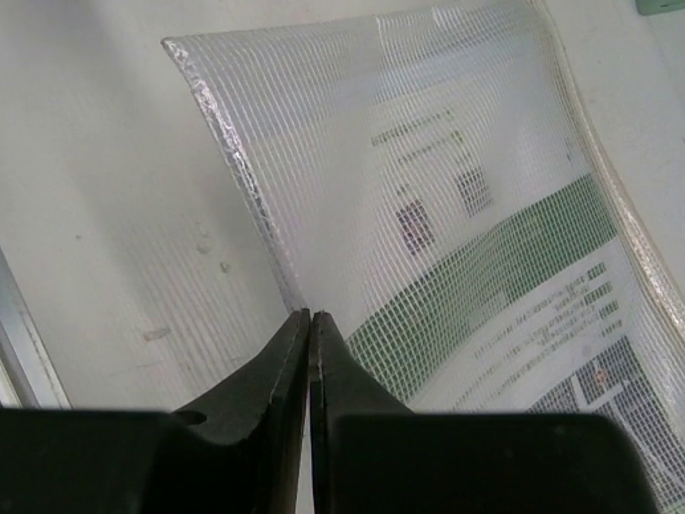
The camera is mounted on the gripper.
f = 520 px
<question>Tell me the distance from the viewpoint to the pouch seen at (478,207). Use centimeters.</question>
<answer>approximately 25.6 cm</answer>
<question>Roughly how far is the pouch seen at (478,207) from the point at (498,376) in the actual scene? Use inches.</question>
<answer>approximately 3.4 in</answer>
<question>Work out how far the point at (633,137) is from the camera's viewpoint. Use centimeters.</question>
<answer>approximately 29.7 cm</answer>
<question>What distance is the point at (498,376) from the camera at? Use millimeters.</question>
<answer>approximately 260 mm</answer>
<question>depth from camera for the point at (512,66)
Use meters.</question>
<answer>approximately 0.278 m</answer>
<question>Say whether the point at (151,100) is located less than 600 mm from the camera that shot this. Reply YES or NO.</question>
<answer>YES</answer>
